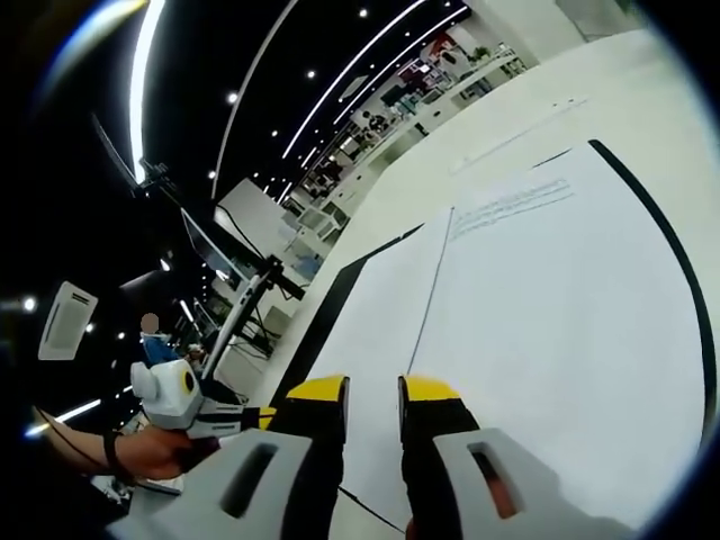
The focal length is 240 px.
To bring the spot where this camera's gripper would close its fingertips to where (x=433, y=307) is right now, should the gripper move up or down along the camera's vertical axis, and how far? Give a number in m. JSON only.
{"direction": "up", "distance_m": 0.036}

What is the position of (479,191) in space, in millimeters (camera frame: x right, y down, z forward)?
(129, -98, 245)

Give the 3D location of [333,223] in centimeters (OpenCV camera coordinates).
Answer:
(-48.5, -72.0, 319.8)

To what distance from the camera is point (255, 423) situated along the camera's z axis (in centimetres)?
21.5

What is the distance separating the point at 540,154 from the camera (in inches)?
7.74

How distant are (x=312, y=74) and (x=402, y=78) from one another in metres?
1.77

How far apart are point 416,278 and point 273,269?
0.50 metres

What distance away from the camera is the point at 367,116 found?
5.01 metres

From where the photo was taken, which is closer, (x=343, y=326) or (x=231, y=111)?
(x=343, y=326)

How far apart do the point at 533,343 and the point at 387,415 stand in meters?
0.11

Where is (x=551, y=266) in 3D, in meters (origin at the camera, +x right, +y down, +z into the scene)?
(0.114, -0.006, 0.116)

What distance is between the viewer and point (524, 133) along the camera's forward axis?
0.828 ft

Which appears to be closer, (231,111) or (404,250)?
(404,250)

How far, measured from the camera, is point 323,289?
0.51 m

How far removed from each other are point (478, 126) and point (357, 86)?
5.93 metres

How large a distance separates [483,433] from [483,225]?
188mm

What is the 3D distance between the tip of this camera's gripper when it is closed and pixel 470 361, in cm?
5.8

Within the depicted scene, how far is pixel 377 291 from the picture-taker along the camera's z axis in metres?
0.29

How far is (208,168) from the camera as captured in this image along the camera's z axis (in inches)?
123.69

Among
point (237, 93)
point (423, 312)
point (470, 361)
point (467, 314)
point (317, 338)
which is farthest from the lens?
point (237, 93)

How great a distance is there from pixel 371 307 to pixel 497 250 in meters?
0.16

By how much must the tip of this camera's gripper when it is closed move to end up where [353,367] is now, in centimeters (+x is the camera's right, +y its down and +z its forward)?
(-1.9, 2.9, 9.7)

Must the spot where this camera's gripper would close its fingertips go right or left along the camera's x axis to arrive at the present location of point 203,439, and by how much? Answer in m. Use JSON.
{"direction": "left", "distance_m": 0.177}

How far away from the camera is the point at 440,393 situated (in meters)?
0.09

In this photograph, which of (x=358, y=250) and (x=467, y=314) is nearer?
(x=467, y=314)

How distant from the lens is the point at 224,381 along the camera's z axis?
1.43m

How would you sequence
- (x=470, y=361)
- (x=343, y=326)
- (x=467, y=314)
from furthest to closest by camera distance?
(x=343, y=326) > (x=467, y=314) > (x=470, y=361)
